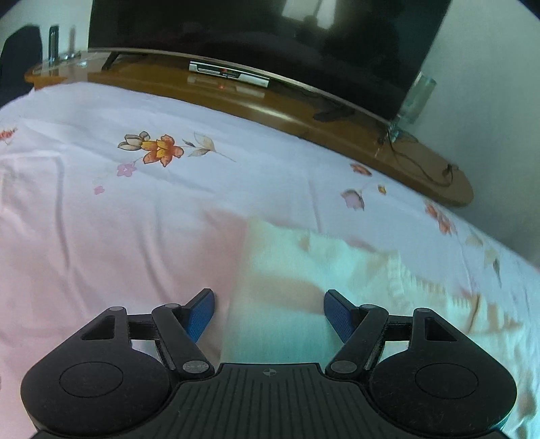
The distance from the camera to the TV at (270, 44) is 58.0 cm.
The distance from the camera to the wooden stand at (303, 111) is 64.9 cm.
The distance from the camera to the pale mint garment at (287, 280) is 15.9 cm.
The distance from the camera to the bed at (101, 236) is 15.2 cm.
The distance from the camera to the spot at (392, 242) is 24.7 cm.
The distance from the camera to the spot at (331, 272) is 18.5 cm.
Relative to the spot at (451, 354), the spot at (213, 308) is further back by 8.8 cm.
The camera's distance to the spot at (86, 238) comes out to 14.6 cm.
